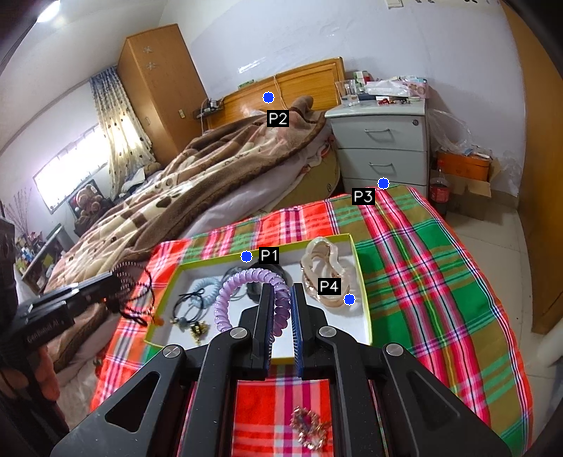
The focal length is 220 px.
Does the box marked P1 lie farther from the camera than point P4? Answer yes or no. Yes.
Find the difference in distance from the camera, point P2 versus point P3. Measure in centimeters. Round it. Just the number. 48
